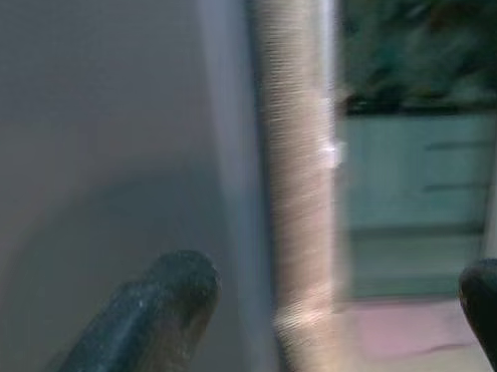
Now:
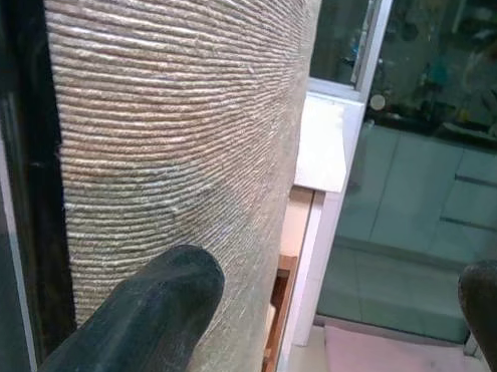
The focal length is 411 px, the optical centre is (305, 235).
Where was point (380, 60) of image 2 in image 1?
[334, 59]
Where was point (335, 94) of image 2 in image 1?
hidden
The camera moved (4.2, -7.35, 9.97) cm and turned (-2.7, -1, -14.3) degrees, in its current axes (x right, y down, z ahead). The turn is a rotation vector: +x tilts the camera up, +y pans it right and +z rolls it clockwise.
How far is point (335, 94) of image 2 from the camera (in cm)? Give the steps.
In image 1: hidden, so can't triangulate
Estimated depth: about 106.3 cm
